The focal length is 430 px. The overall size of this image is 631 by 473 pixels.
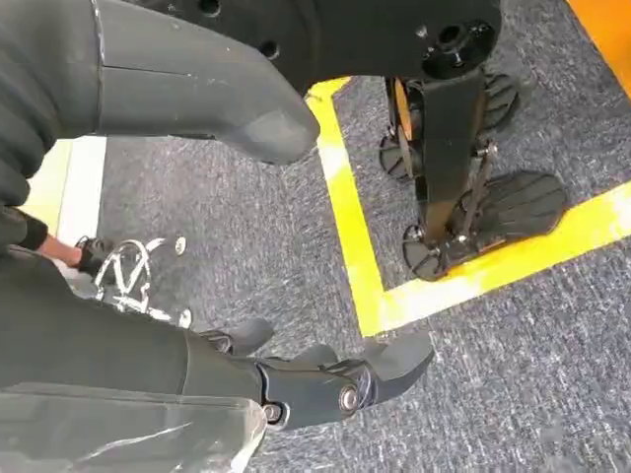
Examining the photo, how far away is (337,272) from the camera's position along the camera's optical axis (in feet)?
2.661

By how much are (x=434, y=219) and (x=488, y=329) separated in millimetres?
191

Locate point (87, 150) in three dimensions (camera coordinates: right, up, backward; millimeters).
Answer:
(-900, 341, -1682)

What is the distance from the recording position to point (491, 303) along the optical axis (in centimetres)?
61.4

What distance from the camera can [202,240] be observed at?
3.632ft

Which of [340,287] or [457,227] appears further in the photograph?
[340,287]

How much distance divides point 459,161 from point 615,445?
1.239 ft

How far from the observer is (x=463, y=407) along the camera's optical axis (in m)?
0.596

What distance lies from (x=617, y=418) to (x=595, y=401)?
0.026 m

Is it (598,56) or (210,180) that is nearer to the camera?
(598,56)

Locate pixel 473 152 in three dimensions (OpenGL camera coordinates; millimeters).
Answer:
(157, 84, -422)

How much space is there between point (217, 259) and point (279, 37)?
2.898 feet

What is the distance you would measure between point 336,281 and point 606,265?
42.9cm

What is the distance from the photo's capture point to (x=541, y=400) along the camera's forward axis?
53.9cm

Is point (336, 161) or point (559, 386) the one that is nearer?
point (559, 386)

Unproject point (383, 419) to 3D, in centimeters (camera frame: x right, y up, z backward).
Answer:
(10.7, -28.8, -66.7)

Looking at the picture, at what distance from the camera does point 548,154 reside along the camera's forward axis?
0.620 meters

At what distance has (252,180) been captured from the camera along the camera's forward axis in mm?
1053

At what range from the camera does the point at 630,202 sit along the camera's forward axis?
539 millimetres

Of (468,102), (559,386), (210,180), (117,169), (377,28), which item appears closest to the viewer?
(377,28)

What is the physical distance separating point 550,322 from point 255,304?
1.872ft

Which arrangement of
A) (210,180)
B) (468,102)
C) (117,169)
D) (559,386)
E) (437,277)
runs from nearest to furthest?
1. (468,102)
2. (559,386)
3. (437,277)
4. (210,180)
5. (117,169)

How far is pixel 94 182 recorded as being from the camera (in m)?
1.654
